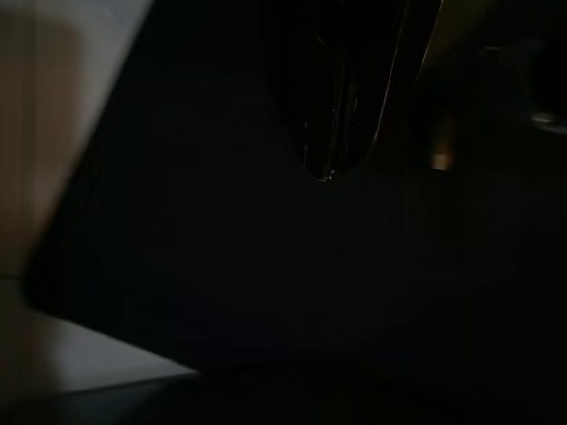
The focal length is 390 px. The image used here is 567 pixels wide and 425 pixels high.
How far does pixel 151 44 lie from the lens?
1.872 feet

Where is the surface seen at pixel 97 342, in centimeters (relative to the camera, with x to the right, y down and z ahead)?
(-28.6, 20.0, 59.4)

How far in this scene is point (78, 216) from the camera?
22.57 inches

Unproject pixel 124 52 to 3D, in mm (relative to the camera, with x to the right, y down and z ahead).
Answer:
(-229, -230, 570)

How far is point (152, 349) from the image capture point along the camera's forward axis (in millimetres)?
605

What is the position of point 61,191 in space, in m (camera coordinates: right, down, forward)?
(-0.321, -0.030, 0.569)

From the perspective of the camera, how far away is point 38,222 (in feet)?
1.86

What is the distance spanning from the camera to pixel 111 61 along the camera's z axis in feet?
1.87

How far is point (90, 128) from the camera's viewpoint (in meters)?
0.57

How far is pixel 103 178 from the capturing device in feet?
1.88

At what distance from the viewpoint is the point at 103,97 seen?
570 millimetres

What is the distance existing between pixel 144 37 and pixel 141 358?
482 mm

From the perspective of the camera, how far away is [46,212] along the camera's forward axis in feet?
1.86
